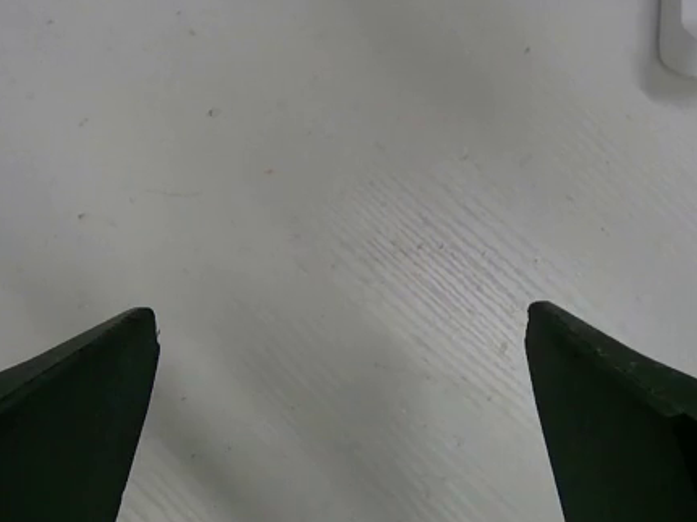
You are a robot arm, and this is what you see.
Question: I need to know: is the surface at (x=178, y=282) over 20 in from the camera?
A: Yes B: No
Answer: B

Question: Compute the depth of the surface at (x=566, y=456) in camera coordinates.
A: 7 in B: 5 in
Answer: B

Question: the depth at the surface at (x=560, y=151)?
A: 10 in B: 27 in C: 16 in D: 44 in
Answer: A

